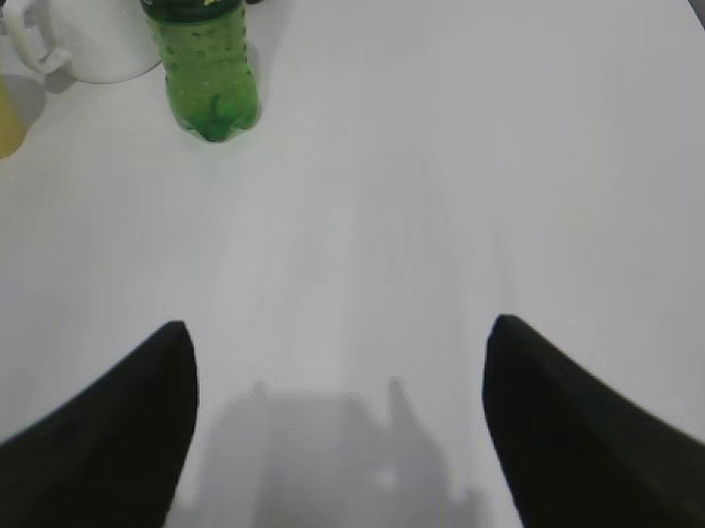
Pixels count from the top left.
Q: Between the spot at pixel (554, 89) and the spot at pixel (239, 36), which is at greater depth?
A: spot at pixel (554, 89)
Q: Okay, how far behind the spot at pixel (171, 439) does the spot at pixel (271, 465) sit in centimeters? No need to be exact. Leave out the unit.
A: 13
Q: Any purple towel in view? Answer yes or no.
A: no
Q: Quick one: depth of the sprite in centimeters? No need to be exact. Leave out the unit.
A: 29
